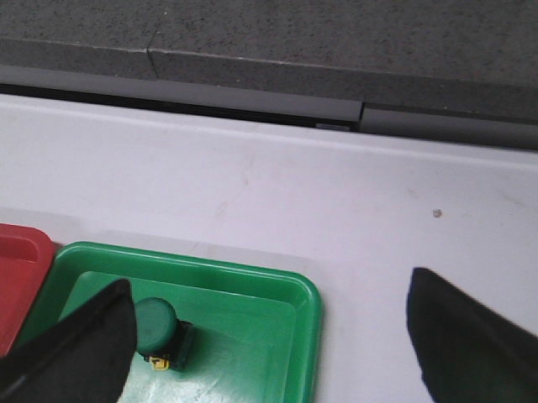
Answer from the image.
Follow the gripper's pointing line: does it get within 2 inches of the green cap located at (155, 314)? No.
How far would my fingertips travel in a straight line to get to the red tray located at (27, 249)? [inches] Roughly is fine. Roughly 14 inches.
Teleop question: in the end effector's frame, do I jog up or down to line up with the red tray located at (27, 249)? Down.
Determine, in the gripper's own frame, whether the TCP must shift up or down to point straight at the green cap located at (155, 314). Down.
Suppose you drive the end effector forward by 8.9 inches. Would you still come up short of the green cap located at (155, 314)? No.
